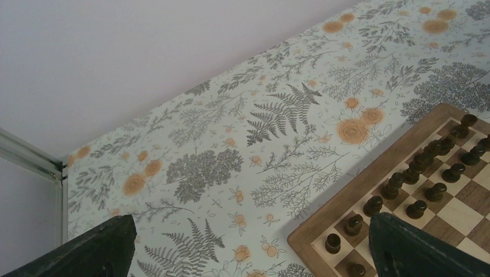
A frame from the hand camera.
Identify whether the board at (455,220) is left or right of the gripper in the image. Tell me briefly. Right!
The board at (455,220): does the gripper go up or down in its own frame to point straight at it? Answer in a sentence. Shift down.
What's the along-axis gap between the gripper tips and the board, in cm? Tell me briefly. The board: 13.3 cm.
